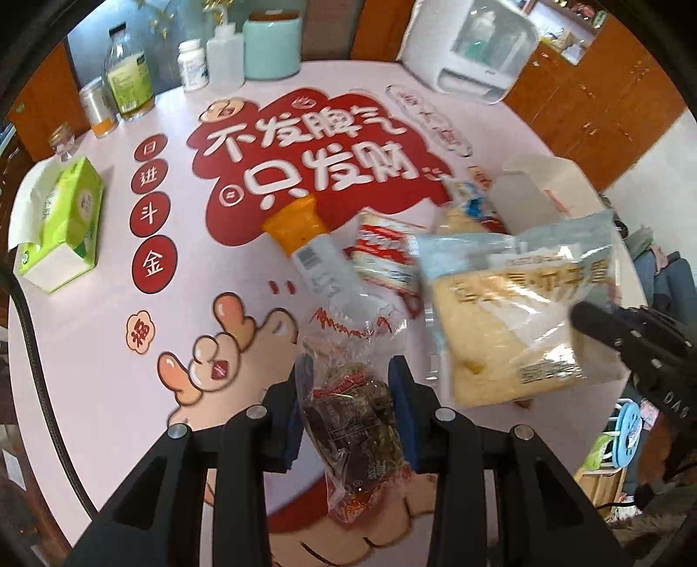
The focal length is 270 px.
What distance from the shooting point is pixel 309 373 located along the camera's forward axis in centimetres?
10.7

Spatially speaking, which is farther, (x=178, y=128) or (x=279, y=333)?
(x=178, y=128)

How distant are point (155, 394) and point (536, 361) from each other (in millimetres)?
290

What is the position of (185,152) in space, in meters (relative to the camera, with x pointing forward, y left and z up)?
(0.262, 0.206, 0.184)

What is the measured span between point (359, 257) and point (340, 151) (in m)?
0.162

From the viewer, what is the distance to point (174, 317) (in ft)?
0.653

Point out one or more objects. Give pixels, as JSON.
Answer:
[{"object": "worktop", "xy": [109, 349]}, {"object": "clear bag", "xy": [518, 305]}, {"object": "cabinets", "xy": [610, 109]}, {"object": "clear dark-snack packet", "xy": [355, 406]}]

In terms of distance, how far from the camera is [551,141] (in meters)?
1.214

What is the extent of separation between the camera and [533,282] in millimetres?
139

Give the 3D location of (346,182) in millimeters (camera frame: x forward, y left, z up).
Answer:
(282, 1, 126)

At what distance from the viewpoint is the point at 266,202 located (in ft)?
0.835

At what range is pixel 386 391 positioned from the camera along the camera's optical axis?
100 millimetres

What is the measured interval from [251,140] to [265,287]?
0.674 feet

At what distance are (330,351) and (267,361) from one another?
111 mm

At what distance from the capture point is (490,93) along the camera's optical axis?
448 millimetres

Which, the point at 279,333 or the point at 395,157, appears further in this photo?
the point at 395,157

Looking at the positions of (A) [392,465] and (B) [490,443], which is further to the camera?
(A) [392,465]

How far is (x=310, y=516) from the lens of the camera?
0.163 meters
